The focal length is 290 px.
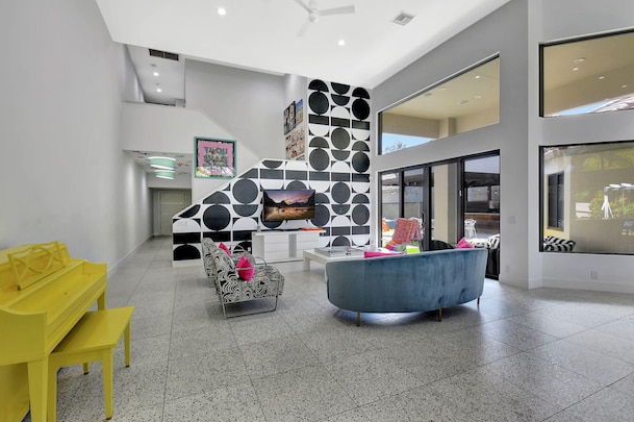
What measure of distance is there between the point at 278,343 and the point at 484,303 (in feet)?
9.45

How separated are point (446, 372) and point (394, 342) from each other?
595 millimetres

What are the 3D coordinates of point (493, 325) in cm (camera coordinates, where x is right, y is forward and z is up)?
(196, 320, -127)

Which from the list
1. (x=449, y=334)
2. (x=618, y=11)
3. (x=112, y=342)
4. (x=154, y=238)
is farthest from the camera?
(x=154, y=238)

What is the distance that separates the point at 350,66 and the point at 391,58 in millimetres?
986

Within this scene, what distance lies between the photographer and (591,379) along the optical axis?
2200 millimetres

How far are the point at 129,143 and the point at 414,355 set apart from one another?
286 inches

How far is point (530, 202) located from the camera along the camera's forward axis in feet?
15.1

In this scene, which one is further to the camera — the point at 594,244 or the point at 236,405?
the point at 594,244

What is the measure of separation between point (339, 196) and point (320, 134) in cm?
182

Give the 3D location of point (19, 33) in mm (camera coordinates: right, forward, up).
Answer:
(-2697, 2657, 1605)

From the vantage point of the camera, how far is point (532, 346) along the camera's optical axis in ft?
8.92

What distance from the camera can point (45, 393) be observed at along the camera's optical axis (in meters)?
1.50

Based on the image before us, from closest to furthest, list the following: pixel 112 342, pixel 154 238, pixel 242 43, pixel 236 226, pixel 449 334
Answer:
pixel 112 342 → pixel 449 334 → pixel 242 43 → pixel 236 226 → pixel 154 238

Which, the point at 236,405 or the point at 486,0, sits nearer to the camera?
the point at 236,405

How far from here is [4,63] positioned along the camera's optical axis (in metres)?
2.44

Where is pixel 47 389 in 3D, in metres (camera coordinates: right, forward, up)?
(-1.52, 1.65, -1.01)

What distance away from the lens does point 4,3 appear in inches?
96.8

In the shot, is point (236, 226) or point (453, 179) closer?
point (453, 179)

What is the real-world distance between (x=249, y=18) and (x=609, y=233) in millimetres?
6956

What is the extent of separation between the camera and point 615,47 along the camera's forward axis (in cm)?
456

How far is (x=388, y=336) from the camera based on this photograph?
117 inches

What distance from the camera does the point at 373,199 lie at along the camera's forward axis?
8.73m
